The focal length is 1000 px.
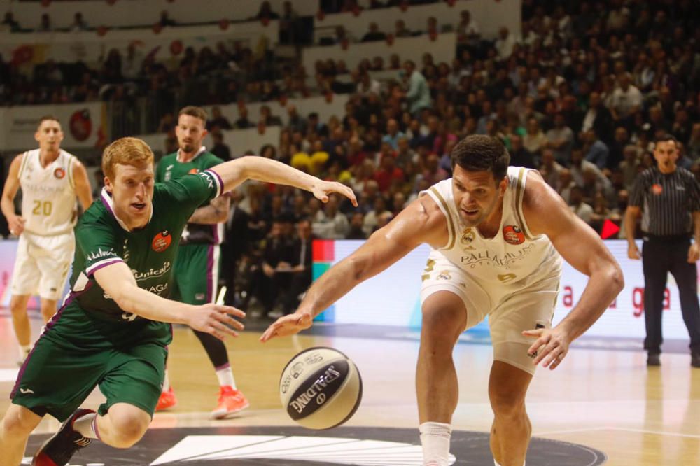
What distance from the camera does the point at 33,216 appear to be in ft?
30.2

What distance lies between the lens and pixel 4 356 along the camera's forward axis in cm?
1039

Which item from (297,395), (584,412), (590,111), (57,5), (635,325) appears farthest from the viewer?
(57,5)

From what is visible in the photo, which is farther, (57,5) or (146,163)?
(57,5)

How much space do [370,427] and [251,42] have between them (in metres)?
17.7

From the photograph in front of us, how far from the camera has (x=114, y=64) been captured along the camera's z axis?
23.2 metres

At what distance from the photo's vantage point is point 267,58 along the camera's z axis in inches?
876

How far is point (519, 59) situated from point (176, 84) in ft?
27.2

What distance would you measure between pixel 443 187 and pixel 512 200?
32 cm

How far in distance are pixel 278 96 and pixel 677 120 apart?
940cm

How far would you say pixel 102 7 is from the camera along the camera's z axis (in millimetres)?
24750

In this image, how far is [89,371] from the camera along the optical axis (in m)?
4.73

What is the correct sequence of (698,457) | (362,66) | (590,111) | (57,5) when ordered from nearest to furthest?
(698,457) → (590,111) → (362,66) → (57,5)

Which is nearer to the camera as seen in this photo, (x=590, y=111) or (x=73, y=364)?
(x=73, y=364)

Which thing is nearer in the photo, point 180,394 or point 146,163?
point 146,163

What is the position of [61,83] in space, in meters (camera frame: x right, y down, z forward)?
(-6.75, -3.50, 23.47)

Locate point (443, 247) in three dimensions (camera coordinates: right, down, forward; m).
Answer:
(0.43, 0.07, 4.65)

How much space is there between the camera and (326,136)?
731 inches

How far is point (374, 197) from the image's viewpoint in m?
14.9

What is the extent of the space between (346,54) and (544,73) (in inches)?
225

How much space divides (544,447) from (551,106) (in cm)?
1024

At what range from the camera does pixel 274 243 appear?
588 inches

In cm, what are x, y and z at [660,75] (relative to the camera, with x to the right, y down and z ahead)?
(469, -238, 1517)
